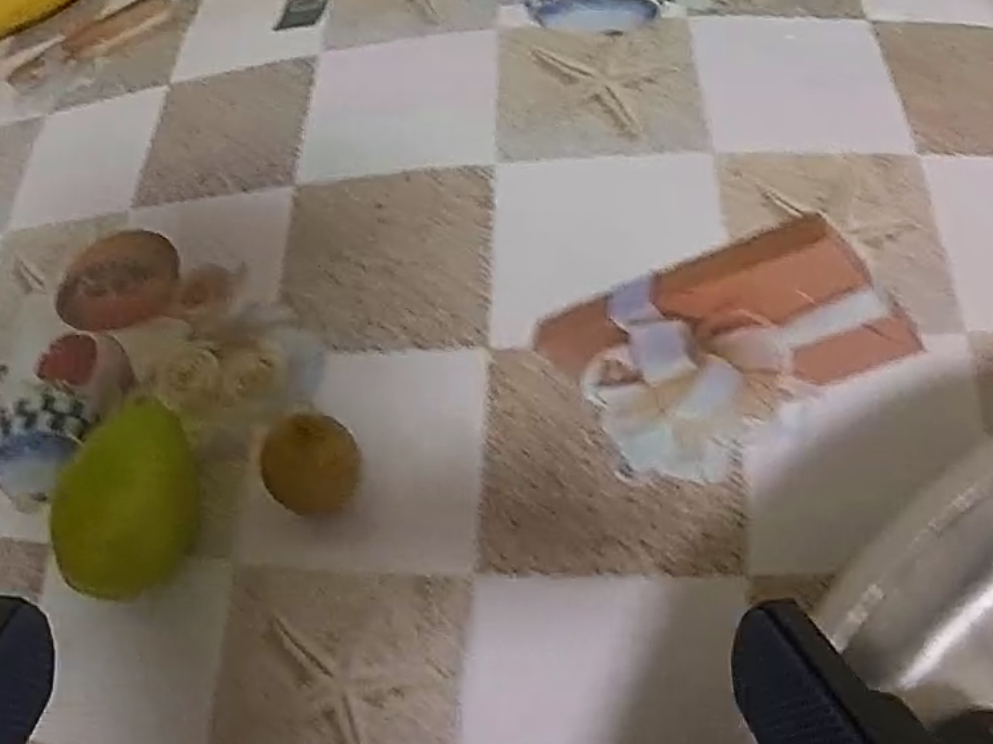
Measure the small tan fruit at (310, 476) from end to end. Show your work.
Actual span ≈ 2.5 cm
Opposite edges: (310, 412), (310, 516)
Span in pixels = 516 - 412 = 104 px
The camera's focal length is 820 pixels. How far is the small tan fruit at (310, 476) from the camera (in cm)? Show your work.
Distance = focal length · actual span / span in pixels = 820 · 2.5 / 104 = 19.7 cm
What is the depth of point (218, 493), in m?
0.222
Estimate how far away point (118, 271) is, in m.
0.270
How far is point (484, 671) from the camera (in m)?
0.181
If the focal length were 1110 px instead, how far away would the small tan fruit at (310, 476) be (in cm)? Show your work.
Distance = focal length · actual span / span in pixels = 1110 · 2.5 / 104 = 26.7 cm
